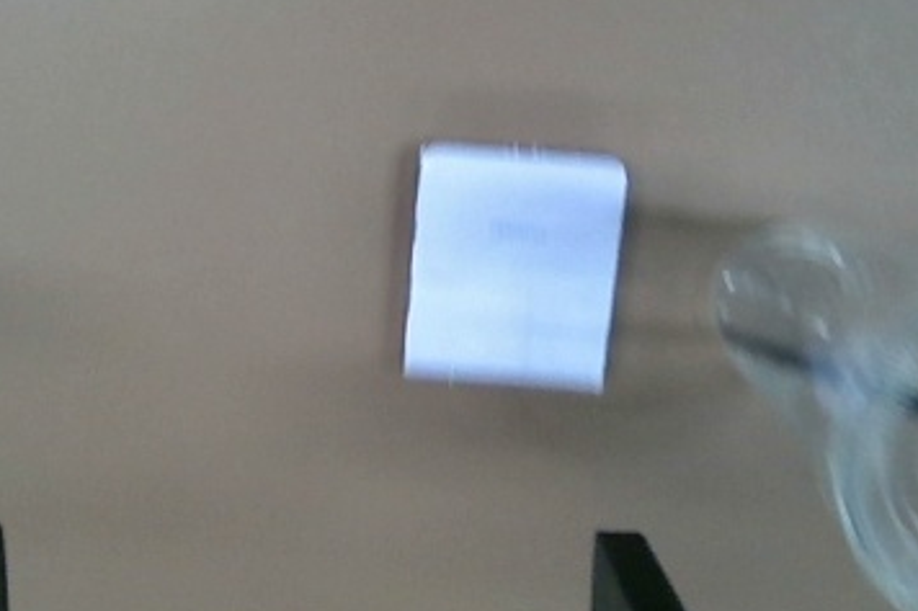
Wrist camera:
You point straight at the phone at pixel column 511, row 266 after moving 6cm right and 1cm up.
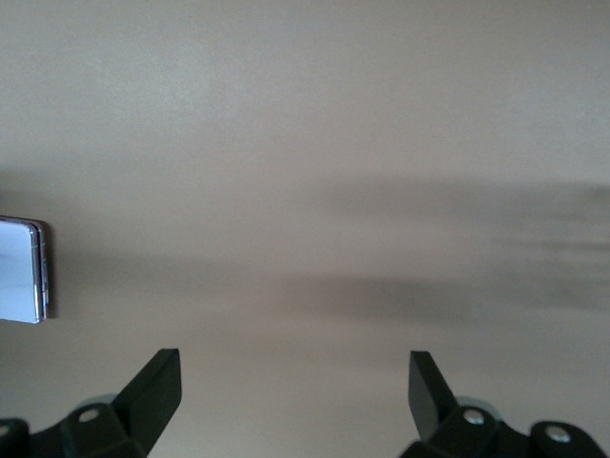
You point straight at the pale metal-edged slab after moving 23cm left and 0cm up.
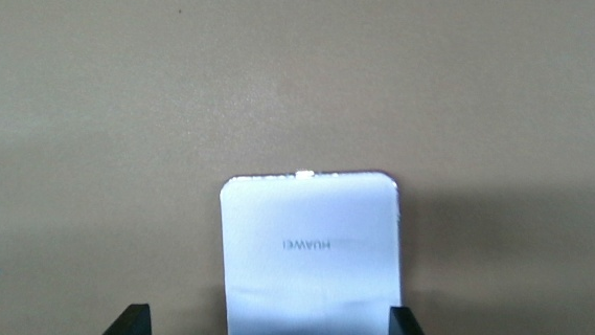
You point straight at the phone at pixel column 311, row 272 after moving 2cm right and 2cm up.
